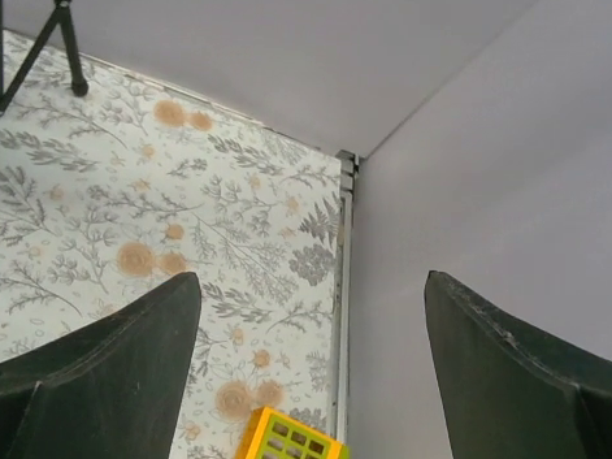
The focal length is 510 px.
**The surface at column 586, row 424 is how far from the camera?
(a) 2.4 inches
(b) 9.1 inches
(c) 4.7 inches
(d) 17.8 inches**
(a)

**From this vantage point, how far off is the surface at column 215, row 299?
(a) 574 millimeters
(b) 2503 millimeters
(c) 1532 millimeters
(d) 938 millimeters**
(a)

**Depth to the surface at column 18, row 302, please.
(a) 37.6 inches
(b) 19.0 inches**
(b)

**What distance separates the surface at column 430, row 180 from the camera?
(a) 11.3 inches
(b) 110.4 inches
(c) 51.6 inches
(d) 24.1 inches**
(d)

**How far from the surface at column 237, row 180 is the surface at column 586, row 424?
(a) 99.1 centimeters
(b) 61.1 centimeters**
(b)

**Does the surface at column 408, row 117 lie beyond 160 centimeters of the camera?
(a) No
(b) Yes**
(a)

